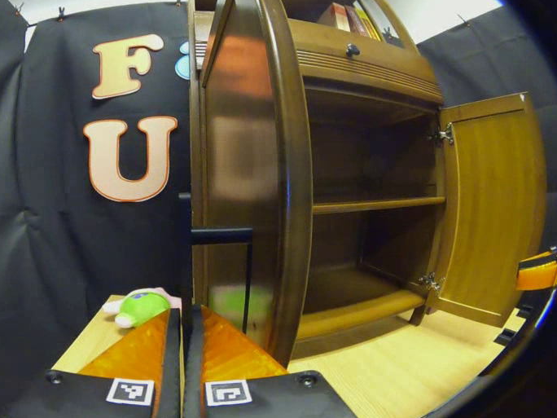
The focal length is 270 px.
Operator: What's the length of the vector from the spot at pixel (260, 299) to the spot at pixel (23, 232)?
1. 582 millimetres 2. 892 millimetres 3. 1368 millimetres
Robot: 2. 892 millimetres
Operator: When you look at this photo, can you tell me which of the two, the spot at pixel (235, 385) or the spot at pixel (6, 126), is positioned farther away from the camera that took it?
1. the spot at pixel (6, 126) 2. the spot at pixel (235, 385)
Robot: 1. the spot at pixel (6, 126)
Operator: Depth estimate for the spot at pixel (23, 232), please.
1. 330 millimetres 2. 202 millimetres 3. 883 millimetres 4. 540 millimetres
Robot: 4. 540 millimetres
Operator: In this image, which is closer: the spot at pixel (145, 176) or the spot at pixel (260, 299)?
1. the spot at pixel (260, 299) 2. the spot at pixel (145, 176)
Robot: 1. the spot at pixel (260, 299)
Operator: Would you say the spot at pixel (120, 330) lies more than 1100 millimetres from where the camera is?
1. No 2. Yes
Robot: 1. No
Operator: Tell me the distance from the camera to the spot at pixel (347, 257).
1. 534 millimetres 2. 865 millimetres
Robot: 2. 865 millimetres
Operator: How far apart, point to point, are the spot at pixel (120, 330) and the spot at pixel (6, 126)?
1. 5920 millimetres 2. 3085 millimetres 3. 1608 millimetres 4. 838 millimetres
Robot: 4. 838 millimetres
